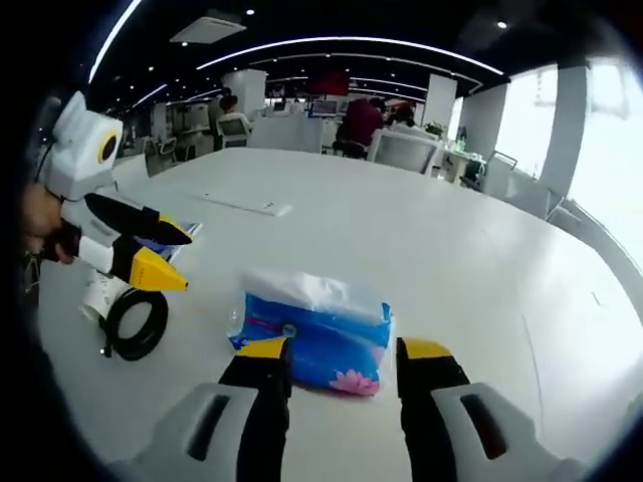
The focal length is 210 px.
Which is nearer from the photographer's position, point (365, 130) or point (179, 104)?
point (365, 130)

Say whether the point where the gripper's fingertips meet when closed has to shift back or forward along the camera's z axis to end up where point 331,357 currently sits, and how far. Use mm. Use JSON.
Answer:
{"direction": "forward", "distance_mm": 28}

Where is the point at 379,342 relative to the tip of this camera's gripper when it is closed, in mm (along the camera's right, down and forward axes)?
(22, 23, 27)

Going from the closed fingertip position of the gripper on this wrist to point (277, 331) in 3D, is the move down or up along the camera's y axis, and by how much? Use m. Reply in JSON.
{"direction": "down", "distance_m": 0.021}

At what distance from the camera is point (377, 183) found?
667 mm

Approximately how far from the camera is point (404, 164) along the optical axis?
4.042 feet

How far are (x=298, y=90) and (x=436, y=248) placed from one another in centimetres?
370.8

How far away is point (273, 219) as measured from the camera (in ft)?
1.313

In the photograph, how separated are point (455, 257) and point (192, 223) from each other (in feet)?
1.726

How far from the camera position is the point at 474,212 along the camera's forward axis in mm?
603

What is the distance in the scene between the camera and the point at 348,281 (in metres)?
0.287

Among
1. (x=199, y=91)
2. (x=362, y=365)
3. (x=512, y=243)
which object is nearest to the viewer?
(x=362, y=365)

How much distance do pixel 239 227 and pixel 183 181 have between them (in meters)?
0.433

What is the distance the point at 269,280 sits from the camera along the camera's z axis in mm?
161

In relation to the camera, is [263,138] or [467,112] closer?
[263,138]

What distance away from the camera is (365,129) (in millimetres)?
2022

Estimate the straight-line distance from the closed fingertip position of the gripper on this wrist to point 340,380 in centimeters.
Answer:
5.8

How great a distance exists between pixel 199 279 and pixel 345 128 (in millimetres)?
2313

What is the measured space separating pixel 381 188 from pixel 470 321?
0.481 meters

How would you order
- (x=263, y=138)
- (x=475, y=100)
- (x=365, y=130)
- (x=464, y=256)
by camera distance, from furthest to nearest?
(x=475, y=100)
(x=365, y=130)
(x=263, y=138)
(x=464, y=256)

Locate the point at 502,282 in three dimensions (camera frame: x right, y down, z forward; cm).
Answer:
(32.0, 7.4, 31.5)

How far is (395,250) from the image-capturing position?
1.187ft

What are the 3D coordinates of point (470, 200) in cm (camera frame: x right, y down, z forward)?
(52.5, -17.4, 70.6)

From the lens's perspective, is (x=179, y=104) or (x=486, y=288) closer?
(x=486, y=288)

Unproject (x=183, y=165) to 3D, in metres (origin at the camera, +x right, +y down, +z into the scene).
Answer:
(-0.703, -0.363, 0.735)

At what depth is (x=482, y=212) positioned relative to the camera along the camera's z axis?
62.3 centimetres

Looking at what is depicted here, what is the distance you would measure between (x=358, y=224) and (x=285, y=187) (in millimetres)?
249
